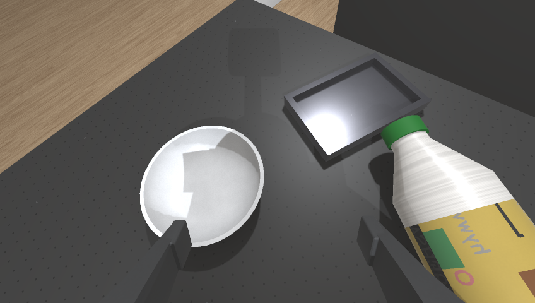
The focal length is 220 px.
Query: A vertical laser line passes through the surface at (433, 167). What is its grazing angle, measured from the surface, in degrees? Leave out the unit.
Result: 54
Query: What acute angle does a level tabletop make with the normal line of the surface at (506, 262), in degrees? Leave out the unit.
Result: 73
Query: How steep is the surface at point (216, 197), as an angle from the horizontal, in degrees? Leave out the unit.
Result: 0
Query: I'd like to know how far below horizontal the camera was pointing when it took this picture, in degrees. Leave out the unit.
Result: 63
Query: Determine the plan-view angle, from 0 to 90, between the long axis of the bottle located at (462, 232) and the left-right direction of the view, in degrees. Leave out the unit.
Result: 77
